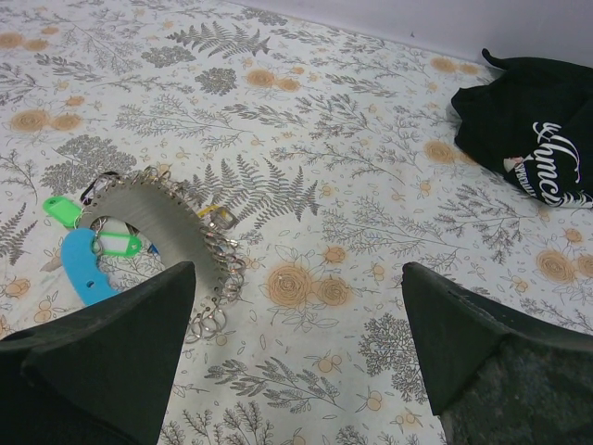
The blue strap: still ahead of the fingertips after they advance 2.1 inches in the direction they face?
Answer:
yes
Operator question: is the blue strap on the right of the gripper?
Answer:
no
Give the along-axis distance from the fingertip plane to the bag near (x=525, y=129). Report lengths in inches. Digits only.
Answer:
11
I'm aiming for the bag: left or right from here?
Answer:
right
